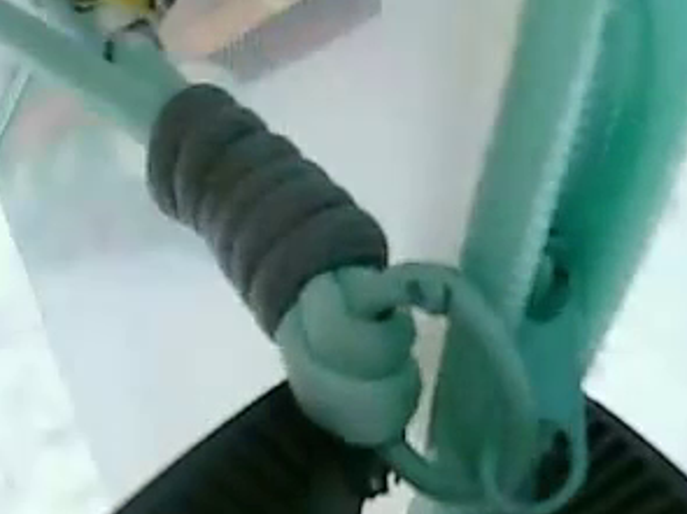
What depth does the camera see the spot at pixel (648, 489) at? Estimated at 10.3cm.
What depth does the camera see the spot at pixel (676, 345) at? Estimated at 43.3cm.
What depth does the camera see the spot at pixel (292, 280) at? Estimated at 11.6cm.
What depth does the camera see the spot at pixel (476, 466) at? Estimated at 11.1cm.
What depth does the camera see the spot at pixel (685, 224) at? Estimated at 41.4cm.
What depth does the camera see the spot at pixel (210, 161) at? Estimated at 12.8cm.
